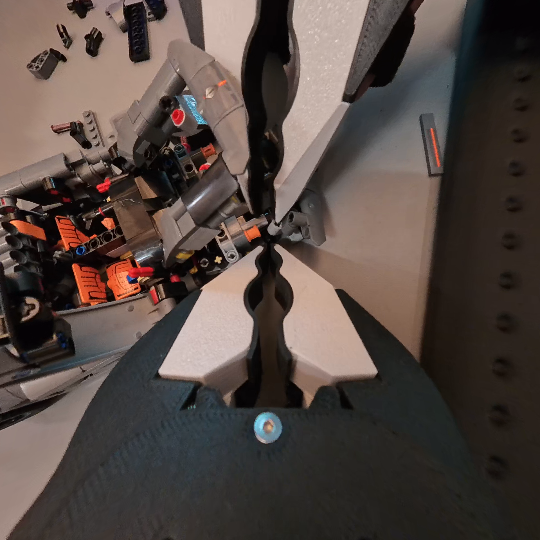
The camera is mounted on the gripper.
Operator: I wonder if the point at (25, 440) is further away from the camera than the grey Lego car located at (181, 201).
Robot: Yes.
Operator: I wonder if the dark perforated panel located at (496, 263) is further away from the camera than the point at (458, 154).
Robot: No.
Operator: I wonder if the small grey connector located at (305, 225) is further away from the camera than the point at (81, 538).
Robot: Yes.
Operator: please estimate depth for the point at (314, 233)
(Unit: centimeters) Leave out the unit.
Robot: 12
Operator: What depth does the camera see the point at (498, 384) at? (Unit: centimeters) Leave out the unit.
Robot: 11
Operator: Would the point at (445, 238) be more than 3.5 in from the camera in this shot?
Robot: Yes.
